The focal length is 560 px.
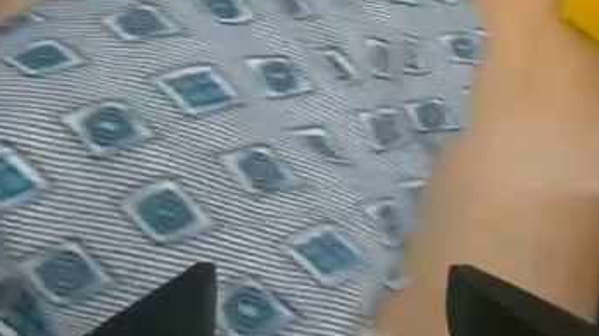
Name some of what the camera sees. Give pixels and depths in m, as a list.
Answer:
- cloth [173,133]: 0.169 m

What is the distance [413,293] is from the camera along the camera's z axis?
0.869 ft

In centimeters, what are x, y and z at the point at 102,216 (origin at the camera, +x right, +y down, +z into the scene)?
(-5.5, 1.3, 15.4)

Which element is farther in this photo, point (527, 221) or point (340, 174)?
point (527, 221)

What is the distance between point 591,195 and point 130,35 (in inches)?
10.78

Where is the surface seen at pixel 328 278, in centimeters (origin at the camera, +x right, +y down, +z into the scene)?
(0.9, 3.5, 17.6)

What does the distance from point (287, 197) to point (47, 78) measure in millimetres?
79

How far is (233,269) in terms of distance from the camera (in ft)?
0.542

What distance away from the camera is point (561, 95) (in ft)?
1.111

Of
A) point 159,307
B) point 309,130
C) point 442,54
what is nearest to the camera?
point 159,307

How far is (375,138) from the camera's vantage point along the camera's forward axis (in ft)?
0.689

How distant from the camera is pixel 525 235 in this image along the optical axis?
30.0 centimetres

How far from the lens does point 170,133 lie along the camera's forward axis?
0.551 feet

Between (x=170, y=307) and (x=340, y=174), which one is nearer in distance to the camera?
(x=170, y=307)

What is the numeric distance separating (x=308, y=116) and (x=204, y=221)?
0.179 ft

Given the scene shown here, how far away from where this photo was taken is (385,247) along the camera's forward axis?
0.195 meters

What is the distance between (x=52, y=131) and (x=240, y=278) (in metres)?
0.067

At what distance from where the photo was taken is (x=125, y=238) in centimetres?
15.5
